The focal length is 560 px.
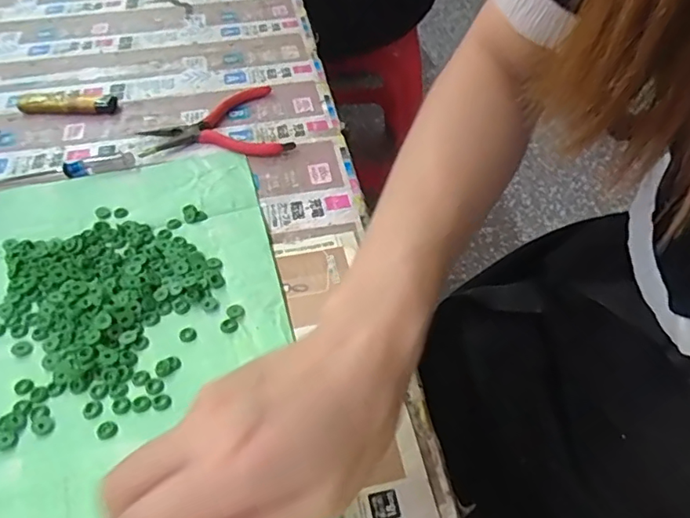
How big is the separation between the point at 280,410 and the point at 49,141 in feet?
1.196

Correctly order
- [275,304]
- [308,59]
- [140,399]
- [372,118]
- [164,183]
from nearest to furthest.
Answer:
[140,399] < [275,304] < [164,183] < [308,59] < [372,118]

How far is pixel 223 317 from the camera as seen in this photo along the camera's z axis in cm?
32.7

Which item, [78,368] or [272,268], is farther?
[272,268]

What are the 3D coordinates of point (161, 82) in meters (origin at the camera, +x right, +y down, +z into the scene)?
(-0.167, -0.160, 0.508)

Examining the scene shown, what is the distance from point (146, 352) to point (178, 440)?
131 millimetres

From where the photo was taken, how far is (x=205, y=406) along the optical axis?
19.7 cm

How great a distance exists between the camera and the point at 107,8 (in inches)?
24.07

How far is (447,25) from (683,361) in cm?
216.9

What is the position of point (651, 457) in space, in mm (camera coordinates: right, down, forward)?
(173, 113, 316)

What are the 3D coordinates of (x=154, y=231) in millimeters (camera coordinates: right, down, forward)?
(-127, -18, 372)

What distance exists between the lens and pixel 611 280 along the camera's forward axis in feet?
1.163

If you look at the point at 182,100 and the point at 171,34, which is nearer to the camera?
the point at 182,100

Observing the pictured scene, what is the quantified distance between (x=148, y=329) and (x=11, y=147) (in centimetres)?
23.3

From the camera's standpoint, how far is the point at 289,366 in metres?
0.214

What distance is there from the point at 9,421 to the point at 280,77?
0.363 metres

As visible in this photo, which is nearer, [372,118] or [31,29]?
[31,29]

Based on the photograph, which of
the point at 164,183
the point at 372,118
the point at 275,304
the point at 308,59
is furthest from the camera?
the point at 372,118

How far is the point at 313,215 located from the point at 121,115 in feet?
0.684

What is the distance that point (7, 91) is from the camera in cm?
49.5

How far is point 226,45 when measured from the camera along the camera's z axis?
1.837ft

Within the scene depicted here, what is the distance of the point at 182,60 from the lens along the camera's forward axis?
0.535 m

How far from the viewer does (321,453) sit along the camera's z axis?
0.616 ft
